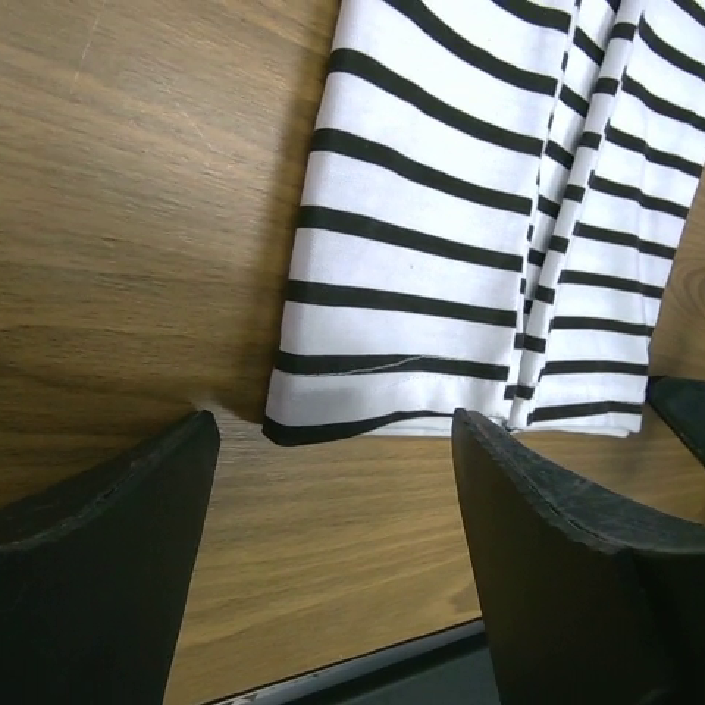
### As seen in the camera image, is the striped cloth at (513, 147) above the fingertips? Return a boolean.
true

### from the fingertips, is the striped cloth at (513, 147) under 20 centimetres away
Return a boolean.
true

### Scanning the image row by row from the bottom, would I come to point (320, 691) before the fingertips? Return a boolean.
true

